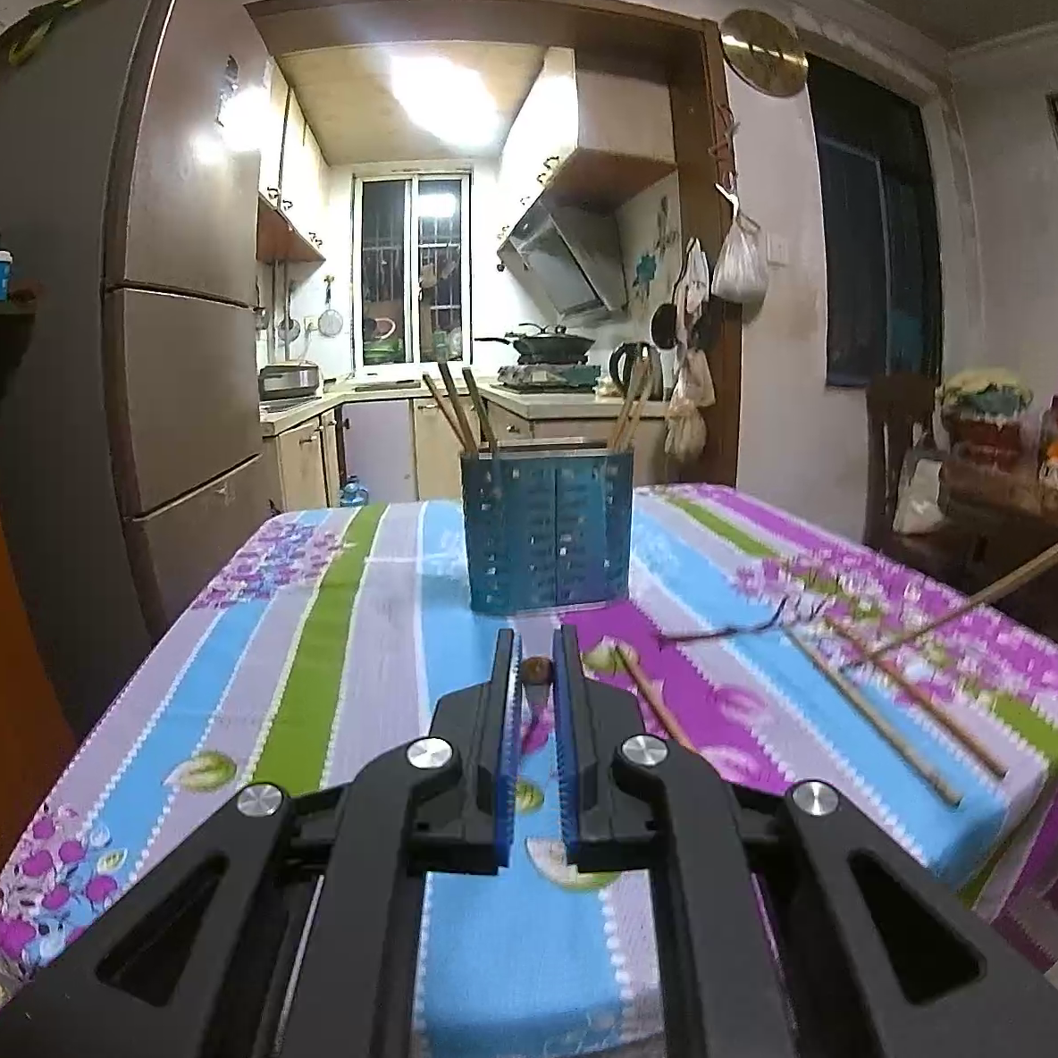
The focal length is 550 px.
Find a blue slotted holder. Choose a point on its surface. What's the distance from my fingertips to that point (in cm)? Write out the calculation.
Where the fingertips would meet: pixel (537, 658), depth ≈ 13.1 cm
Blue slotted holder: pixel (547, 533), depth ≈ 46.6 cm
Ahead = object depth − fingertip depth = 46.6 − 13.1 = 33.5 cm
Right of the fingertips ≈ 0.8 cm
Down from the fingertips ≈ -2.0 cm
Straight-line distance = √(ahead² + right² + down²) = √(33.5² + 0.8² + (-2.0)²) = 33.6 cm
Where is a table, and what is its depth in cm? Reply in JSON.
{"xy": [375, 640], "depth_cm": 43.6}
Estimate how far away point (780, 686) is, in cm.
35.0
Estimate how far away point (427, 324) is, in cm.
353.0
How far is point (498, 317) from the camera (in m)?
3.48
